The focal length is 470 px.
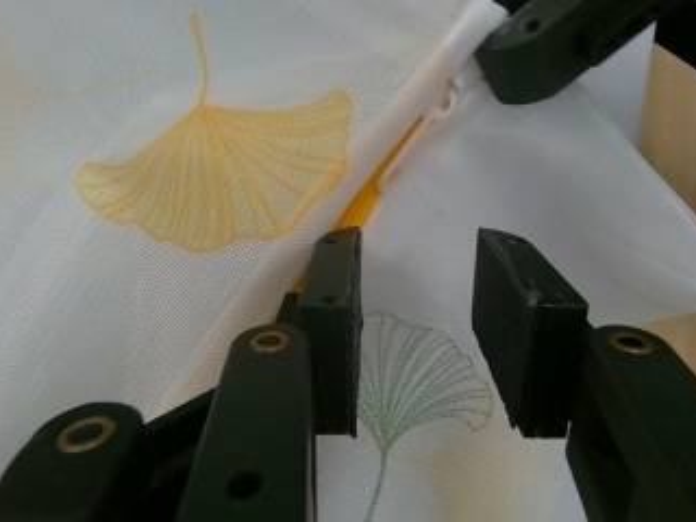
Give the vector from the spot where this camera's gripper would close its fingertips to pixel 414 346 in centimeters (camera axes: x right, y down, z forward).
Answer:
(0.2, 2.1, 1.4)

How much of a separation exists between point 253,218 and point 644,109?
23.4cm

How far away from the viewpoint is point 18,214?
0.344 ft

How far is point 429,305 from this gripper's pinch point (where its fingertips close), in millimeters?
23

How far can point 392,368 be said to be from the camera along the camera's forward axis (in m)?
0.121

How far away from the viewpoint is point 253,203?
0.114 meters

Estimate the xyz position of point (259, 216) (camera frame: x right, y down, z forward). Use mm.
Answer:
(-21, -11, 113)

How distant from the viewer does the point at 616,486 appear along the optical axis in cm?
6.3

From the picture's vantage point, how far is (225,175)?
0.381ft

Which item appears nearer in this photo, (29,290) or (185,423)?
(185,423)

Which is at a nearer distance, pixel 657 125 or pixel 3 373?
pixel 3 373

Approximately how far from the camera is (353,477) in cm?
11.4

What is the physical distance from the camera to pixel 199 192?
114mm

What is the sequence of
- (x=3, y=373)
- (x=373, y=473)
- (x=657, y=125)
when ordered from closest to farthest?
(x=3, y=373) → (x=373, y=473) → (x=657, y=125)

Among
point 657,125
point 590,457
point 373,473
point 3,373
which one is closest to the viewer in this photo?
point 590,457

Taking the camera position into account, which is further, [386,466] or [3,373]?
[386,466]

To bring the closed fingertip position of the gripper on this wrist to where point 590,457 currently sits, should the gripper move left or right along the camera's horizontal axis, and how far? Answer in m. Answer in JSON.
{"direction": "right", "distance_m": 0.021}

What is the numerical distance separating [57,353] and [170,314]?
0.022m

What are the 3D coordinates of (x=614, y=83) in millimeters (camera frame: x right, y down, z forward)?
(138, -92, 237)

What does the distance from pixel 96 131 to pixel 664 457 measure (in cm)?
13.4

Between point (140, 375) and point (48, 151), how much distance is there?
62 mm

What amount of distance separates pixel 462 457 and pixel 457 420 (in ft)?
0.036

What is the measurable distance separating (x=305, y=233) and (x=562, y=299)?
60mm

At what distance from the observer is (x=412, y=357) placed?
124mm

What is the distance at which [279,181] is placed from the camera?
0.378 feet

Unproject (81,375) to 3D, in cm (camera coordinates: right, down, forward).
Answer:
(-5.3, 2.3, 9.6)

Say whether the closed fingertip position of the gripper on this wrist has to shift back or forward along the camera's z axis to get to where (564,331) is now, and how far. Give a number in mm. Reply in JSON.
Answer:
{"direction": "back", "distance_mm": 38}
